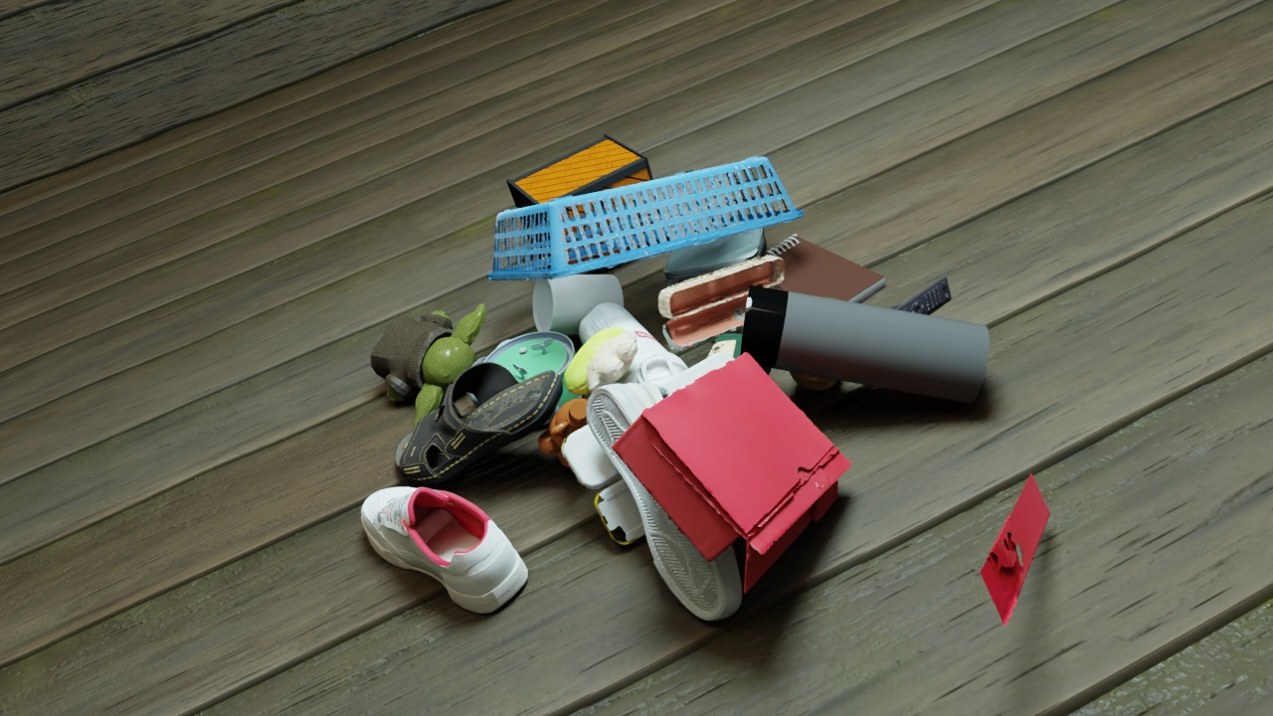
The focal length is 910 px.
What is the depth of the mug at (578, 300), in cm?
120.3
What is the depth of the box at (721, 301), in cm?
107.4
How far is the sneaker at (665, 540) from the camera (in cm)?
85.4
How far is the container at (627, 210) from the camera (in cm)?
118.9
